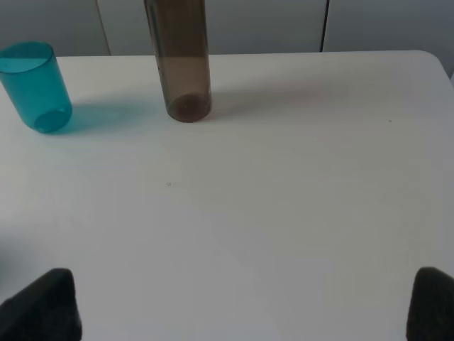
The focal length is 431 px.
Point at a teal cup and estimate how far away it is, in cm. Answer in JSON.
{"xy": [34, 85], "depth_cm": 50.3}
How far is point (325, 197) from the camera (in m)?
0.472
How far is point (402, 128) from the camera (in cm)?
54.7
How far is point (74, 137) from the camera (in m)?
0.547
